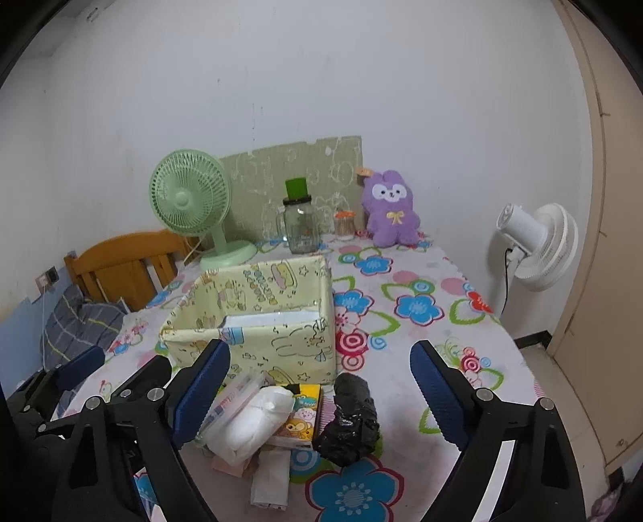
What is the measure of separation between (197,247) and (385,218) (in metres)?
0.607

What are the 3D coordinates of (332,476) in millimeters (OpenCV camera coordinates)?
(12, 184, 171)

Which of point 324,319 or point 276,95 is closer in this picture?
point 324,319

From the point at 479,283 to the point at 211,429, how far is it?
0.948 m

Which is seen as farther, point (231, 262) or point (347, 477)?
point (231, 262)

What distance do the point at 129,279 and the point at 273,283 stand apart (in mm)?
878

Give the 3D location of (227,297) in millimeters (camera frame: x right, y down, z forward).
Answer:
(-150, 36, 383)

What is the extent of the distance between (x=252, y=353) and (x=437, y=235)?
0.697 metres

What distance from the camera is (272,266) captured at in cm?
36.1

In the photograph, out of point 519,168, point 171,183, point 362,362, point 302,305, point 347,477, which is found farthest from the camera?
point 519,168

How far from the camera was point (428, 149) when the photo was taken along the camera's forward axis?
60.9cm

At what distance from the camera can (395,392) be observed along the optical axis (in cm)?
24.6

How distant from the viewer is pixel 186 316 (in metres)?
0.292

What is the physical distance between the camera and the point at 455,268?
1.514ft

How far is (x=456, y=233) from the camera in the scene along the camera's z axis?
721 millimetres

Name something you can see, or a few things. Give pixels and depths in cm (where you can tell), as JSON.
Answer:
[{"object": "yellow cartoon-print fabric box", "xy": [257, 321]}, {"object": "white soft pack", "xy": [249, 426], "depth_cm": 17.5}, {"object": "yellow cartoon pack", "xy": [301, 418], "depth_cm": 20.7}, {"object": "clear zip bag", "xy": [231, 401]}, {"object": "white floor fan", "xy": [534, 244]}]

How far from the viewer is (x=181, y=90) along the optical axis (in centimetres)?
52.8

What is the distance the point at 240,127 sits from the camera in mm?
604
